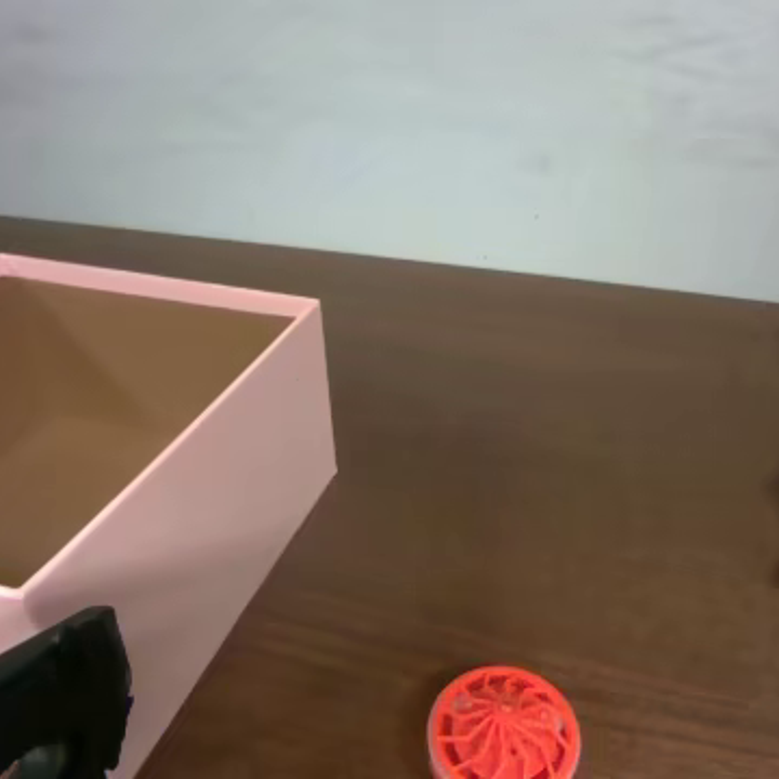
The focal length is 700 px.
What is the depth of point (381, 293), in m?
0.586
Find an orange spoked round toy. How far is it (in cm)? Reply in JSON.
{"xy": [503, 723], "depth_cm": 23.4}
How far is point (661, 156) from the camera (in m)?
0.555
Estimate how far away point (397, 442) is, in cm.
41.2
